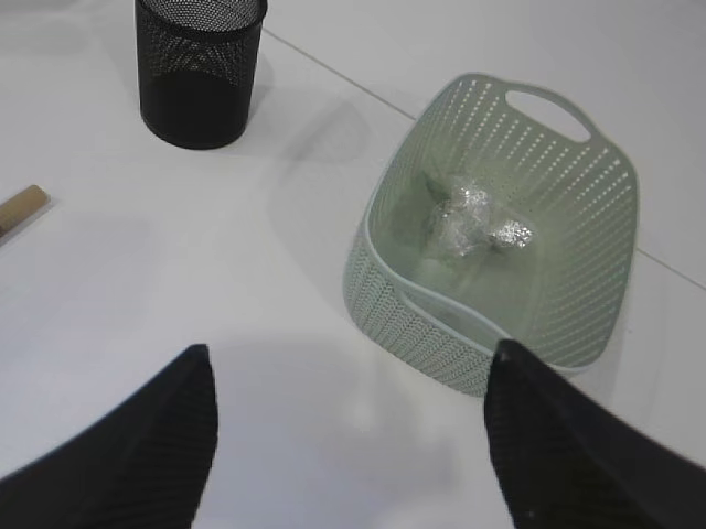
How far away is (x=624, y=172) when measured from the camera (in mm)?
387

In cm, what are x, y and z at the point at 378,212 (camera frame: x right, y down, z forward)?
(1.6, -2.2, 37.9)

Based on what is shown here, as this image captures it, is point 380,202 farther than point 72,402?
Yes

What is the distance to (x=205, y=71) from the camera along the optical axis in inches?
13.61

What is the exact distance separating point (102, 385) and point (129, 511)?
245mm

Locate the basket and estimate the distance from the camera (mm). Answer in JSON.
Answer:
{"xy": [595, 285], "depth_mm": 351}

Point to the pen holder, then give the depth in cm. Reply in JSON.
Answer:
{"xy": [200, 67], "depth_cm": 34.2}

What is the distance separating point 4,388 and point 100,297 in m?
0.066

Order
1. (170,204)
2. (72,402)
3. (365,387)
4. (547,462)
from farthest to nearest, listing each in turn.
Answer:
(170,204), (365,387), (72,402), (547,462)

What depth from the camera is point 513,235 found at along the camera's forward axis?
38.9 cm

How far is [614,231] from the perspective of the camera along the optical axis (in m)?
0.369

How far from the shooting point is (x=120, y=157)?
0.380m

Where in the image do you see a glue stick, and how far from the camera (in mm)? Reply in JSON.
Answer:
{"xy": [17, 211], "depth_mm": 325}

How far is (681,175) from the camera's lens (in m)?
0.546

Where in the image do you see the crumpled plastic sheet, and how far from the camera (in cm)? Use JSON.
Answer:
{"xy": [473, 219], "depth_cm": 38.2}

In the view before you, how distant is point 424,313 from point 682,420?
0.230m

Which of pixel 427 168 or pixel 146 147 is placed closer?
pixel 146 147

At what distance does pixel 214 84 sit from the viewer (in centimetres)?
35.7

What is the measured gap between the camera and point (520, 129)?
41.6cm

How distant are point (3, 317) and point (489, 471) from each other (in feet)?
0.948

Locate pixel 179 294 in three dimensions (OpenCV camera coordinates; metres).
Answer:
(-0.109, 0.032, 0.335)
